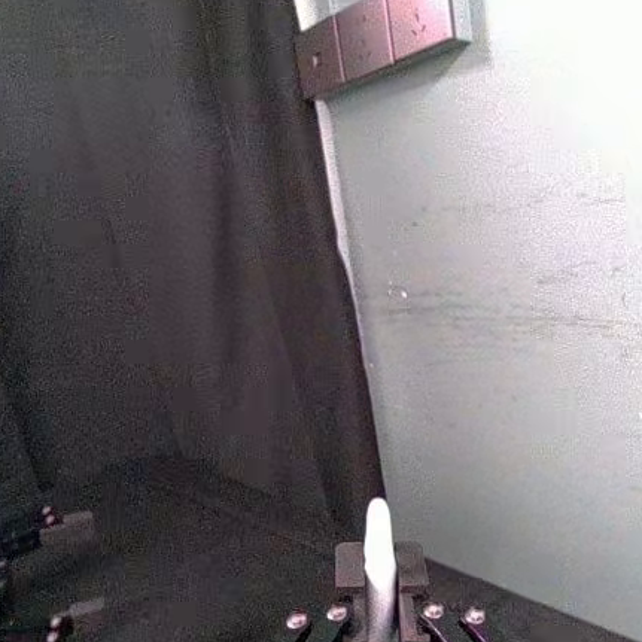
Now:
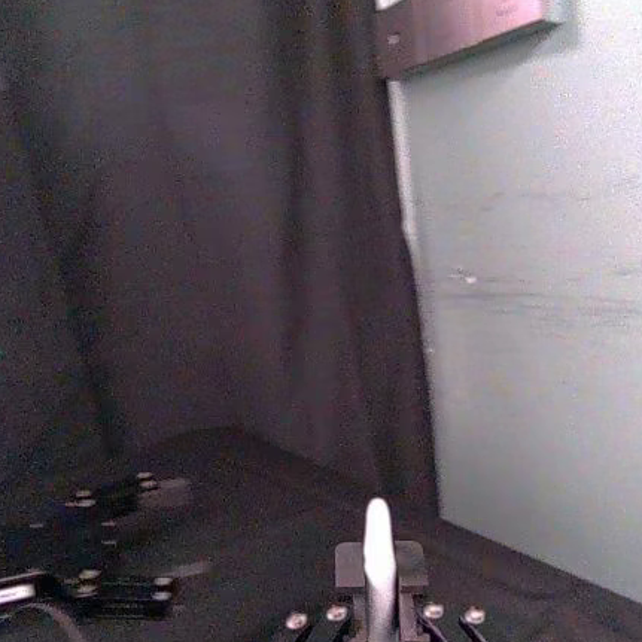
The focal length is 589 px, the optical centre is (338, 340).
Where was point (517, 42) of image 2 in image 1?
[430, 60]
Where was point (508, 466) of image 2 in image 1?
[450, 478]
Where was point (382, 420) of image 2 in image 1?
[324, 438]
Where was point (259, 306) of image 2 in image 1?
[194, 327]
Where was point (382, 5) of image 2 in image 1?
[304, 26]
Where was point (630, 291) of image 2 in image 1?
[552, 299]
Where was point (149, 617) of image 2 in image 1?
out of view
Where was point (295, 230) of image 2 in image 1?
[227, 250]
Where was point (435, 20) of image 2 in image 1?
[354, 40]
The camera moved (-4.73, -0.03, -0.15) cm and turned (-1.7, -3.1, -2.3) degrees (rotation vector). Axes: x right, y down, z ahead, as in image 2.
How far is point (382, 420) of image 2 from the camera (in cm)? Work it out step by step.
In image 1: (324, 438)
Lens distortion: small
Without the rotation = (324, 438) rotated by (1.7, 3.1, 2.3) degrees = (352, 420)
Shift in x = 352 − 382 = -30 px
Pixels from centre = 352 − 338 = 14 px
Depth = (focal length × move right − pixels from centre × move ahead) ÷ shift = (589 × (-4.73) − 14 × (-0.15)) ÷ (-30) = (-2785.97 − (-2.1)) ÷ (-30) = -2783.87 ÷ (-30) = 92.8 cm
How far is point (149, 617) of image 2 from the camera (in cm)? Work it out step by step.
In image 1: out of view, so can't triangulate
Depth by eye ≈ 34.5 cm
